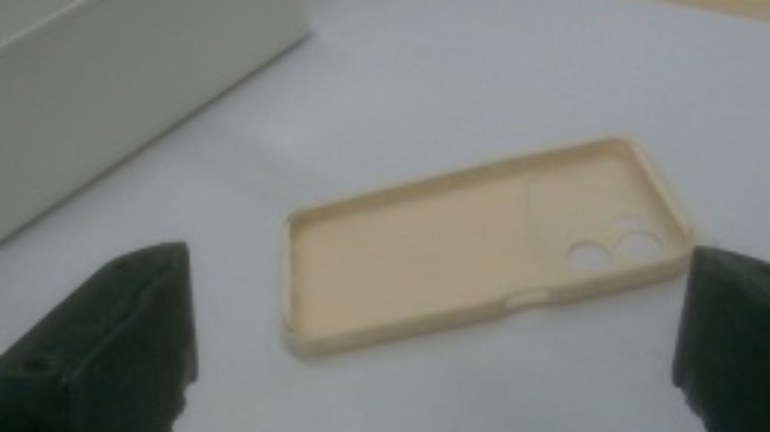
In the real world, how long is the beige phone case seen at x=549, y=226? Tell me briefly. About 170 mm.
